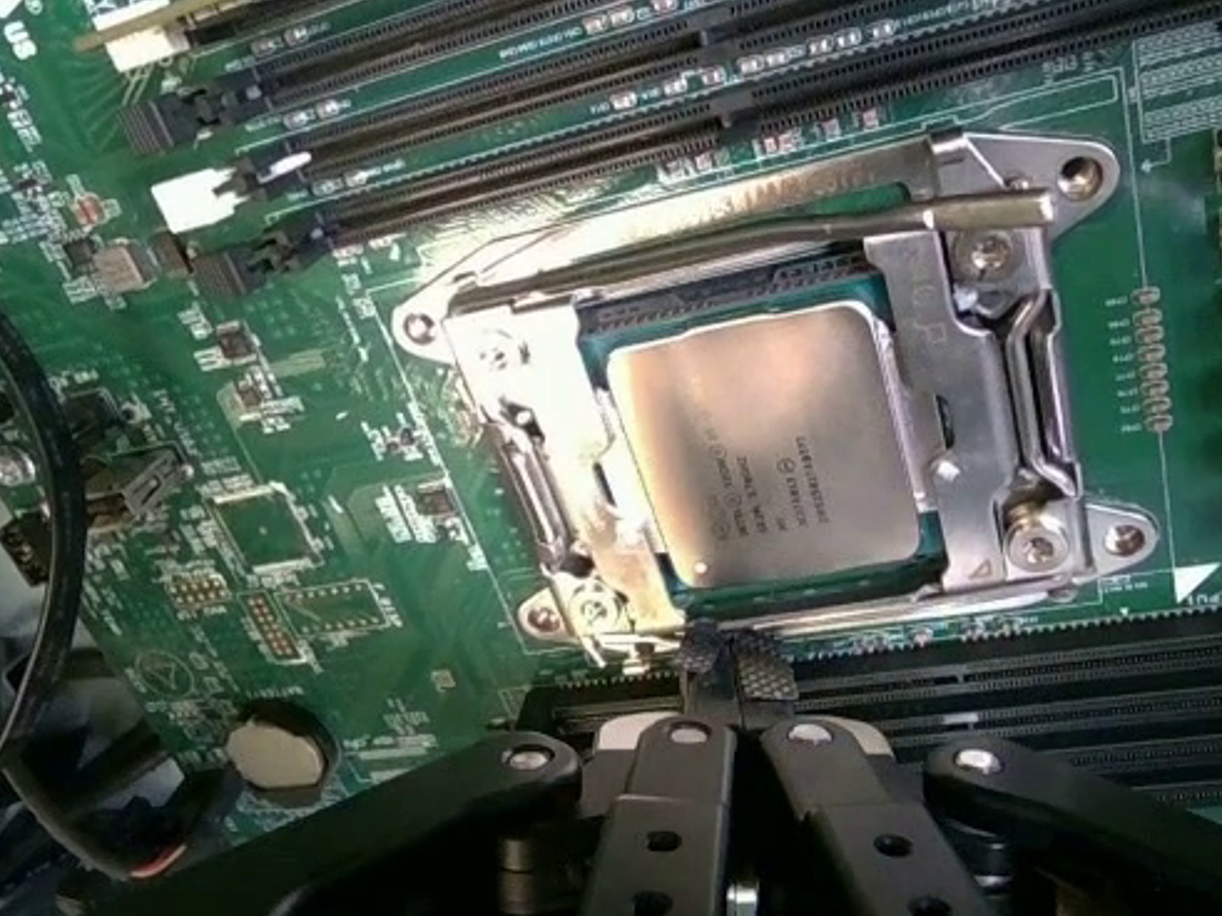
Q: How much distance separates the camera from the green motherboard? In centimeters, please.
A: about 16.9 cm
Q: What's the grasp width for the cpu? In centimeters, please.
A: about 3.8 cm
Q: Give me the depth of the cpu. In centimeters, please.
A: about 14.0 cm
